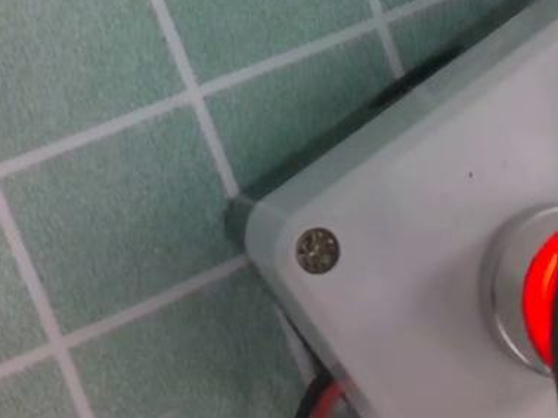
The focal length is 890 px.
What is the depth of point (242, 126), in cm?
20.2
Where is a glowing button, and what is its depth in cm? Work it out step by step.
Location: (539, 288)
Opposite edges: (535, 349), (545, 242)
Apparent size = √((545 - 535)² + (349 - 242)²) = 107 px
Actual size ≈ 1.6 cm
Depth = focal length × actual size / apparent size = 890 × 1.6 / 107 = 13.3 cm
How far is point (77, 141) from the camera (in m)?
0.195
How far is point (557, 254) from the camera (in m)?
0.133
